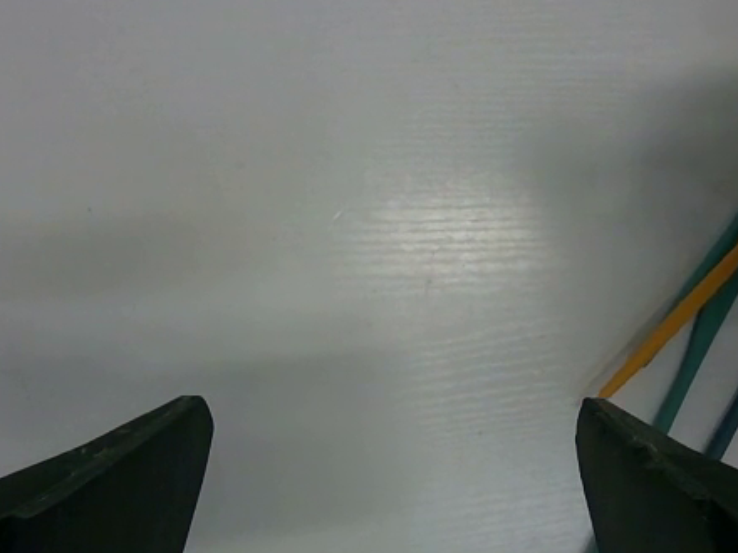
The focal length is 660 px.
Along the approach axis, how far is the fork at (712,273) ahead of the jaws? 4.9 inches
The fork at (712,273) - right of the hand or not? yes
